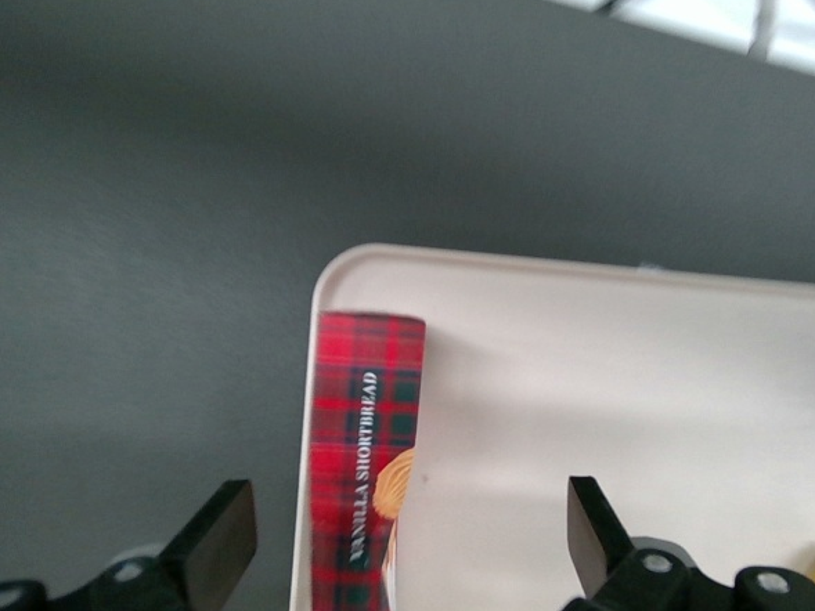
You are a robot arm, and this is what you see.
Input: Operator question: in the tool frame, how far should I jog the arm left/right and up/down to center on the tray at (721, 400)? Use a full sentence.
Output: To center the tray at (721, 400) on the tool axis, the gripper moves 0.187 m to the right and 0.034 m down.
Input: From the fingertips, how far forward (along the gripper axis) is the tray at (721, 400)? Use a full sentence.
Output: Only counting the approach direction, the tray at (721, 400) is forward of the fingertip plane by 0.170 m.
